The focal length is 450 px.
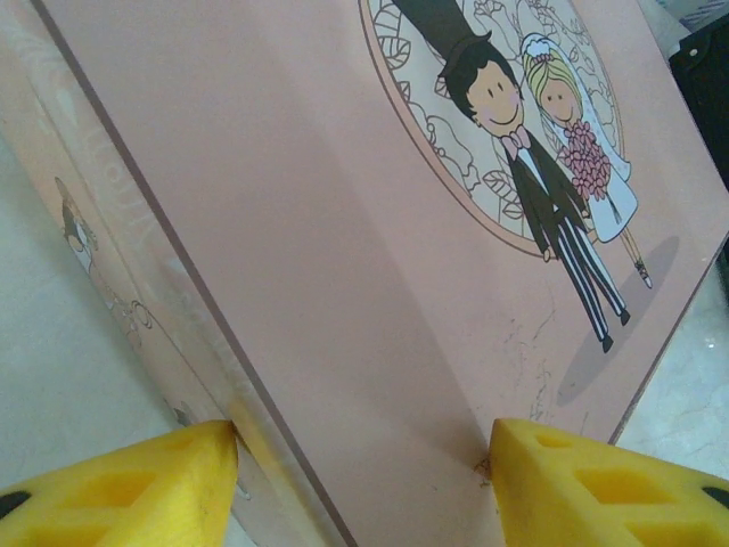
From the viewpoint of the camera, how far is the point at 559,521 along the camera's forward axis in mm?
62

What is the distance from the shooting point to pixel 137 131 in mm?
68

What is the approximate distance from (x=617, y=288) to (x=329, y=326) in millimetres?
101

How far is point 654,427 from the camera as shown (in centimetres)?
29.2

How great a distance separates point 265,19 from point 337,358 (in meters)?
0.066

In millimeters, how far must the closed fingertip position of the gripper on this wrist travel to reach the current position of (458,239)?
49

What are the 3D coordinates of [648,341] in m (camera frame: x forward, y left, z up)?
(0.140, -0.092, -0.021)

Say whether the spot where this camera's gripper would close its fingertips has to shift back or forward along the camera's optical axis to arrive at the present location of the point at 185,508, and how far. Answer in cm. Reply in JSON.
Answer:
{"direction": "back", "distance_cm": 2.5}

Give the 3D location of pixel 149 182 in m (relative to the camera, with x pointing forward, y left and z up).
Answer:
(0.067, 0.032, 0.014)

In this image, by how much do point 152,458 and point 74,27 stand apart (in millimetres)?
68

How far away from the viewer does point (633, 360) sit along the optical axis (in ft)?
0.431

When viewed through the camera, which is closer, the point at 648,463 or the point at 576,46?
the point at 648,463

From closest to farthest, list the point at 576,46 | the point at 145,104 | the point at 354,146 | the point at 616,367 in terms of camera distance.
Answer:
the point at 145,104 < the point at 354,146 < the point at 616,367 < the point at 576,46

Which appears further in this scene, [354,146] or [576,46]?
[576,46]

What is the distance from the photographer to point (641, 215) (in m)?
0.157

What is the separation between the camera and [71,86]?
0.066 meters

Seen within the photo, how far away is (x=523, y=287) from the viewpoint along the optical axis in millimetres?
109

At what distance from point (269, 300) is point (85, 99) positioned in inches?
1.59

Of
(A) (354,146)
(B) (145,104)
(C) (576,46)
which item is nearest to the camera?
(B) (145,104)

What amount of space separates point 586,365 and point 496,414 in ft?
0.123

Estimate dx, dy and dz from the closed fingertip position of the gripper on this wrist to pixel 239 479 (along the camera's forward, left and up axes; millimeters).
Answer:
(7, 27, -11)

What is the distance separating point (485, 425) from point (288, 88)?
7.8 cm

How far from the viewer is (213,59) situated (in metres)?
0.077

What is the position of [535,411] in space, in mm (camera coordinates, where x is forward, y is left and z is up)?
(102, -41, -31)

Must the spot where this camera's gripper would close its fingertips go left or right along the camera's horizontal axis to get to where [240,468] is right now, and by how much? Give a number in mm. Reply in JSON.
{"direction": "left", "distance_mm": 26}

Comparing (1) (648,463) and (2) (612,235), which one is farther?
(2) (612,235)

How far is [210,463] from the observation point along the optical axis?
7.8 centimetres
